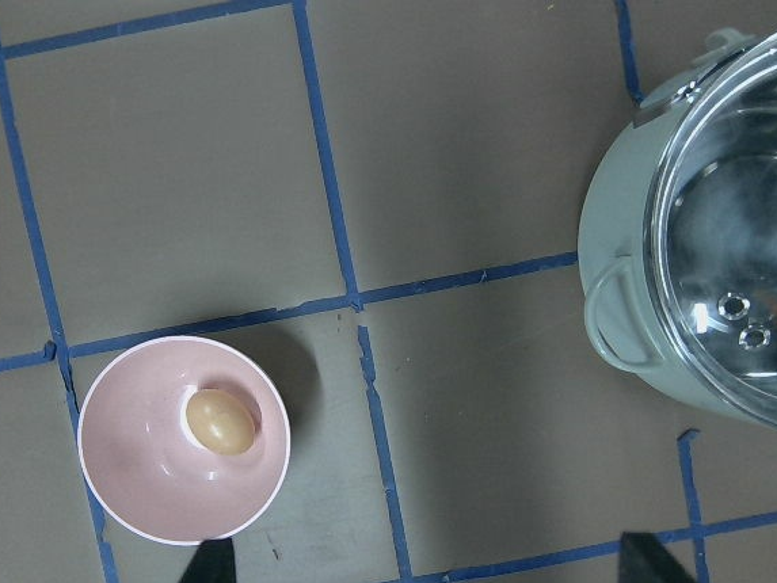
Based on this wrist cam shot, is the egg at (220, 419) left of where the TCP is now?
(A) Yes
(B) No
A
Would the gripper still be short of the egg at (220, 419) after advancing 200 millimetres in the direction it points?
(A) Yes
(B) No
A
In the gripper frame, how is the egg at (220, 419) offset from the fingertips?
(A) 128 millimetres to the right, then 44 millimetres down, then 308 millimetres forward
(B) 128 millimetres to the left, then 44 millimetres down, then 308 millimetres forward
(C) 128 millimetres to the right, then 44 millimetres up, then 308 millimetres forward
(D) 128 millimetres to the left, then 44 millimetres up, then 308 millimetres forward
B
